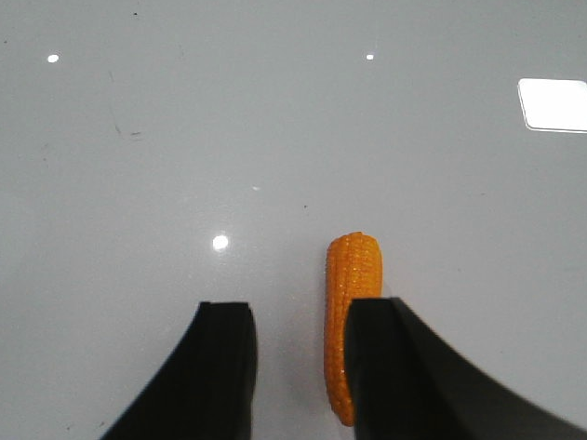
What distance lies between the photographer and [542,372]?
33.4 centimetres

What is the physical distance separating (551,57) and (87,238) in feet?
1.735

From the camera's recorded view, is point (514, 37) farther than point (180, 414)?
Yes

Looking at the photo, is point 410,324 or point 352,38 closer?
point 410,324

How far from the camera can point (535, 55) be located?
0.525 m

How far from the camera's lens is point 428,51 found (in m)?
0.536

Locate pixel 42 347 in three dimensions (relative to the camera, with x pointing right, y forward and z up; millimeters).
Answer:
(-192, 355, -97)

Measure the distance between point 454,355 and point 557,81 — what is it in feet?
1.685

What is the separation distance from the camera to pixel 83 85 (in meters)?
0.524

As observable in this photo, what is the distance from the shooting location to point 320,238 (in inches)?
15.79

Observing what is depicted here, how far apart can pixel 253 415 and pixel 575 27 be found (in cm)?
56.8

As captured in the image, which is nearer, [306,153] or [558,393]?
[558,393]

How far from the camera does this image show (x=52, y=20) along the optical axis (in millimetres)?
598

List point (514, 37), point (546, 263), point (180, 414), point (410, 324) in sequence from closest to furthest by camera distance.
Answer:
point (180, 414) → point (410, 324) → point (546, 263) → point (514, 37)

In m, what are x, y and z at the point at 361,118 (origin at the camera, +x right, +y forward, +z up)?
(0.071, 0.480, 0.107)

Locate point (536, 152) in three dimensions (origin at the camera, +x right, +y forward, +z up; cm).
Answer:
(23.4, 44.6, 6.6)

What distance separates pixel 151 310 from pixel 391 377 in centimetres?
31.1

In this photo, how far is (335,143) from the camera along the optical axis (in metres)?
0.462

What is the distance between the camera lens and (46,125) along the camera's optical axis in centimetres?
49.0

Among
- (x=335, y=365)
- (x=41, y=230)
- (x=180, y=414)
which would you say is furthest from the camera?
(x=41, y=230)

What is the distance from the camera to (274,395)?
1.086ft

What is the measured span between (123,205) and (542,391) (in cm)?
37.3

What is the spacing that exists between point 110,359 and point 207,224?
13.4cm
